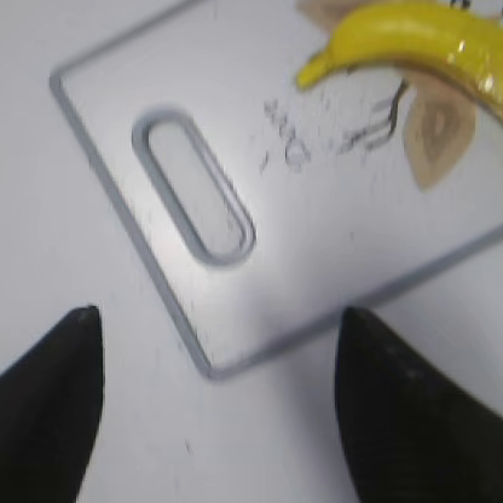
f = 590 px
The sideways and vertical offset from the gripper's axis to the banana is 12.5 cm to the right and 3.8 cm up.
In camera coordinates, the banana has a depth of 30.7 cm.
